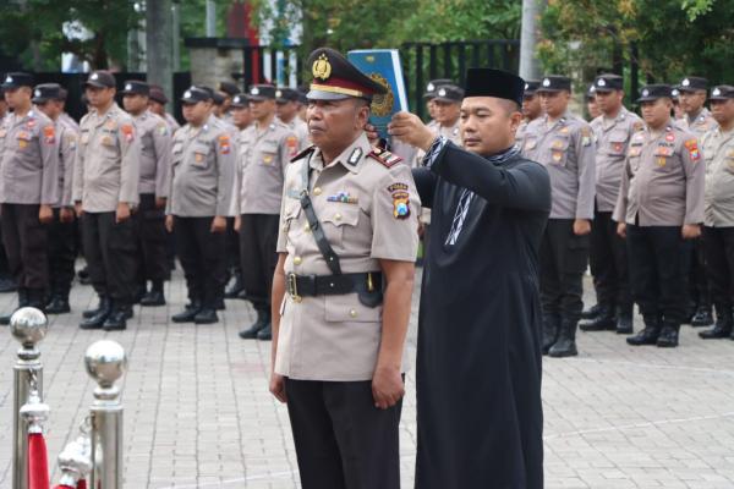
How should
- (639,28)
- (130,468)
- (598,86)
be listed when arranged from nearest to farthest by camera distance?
(130,468), (598,86), (639,28)

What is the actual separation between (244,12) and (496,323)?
972 inches

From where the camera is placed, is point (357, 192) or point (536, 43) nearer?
point (357, 192)

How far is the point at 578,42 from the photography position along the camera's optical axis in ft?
55.0

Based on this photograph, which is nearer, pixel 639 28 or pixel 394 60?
pixel 394 60

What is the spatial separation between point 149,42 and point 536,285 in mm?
14537

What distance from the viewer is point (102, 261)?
44.7ft

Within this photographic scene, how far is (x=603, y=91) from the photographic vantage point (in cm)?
1347

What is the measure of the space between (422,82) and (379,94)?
13.6 metres

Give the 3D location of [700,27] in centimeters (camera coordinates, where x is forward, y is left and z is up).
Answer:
(1617, -350, 228)

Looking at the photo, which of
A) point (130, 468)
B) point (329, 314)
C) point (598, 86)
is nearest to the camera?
point (329, 314)

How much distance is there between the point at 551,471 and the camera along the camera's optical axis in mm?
8039

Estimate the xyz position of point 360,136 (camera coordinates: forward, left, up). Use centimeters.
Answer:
(562, 2, 40)

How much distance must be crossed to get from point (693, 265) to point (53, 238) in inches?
244

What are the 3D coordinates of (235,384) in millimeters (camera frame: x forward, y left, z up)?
(10766, 920, -980)

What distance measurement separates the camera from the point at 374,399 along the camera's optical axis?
5.51 m

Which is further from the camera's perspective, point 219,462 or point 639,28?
point 639,28

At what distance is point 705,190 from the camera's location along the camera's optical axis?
507 inches

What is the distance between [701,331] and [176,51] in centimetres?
1724

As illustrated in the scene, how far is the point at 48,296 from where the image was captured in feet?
48.8

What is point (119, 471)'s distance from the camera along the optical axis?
4.58m

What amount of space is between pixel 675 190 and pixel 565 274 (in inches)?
47.0

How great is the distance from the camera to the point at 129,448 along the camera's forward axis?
8547 millimetres
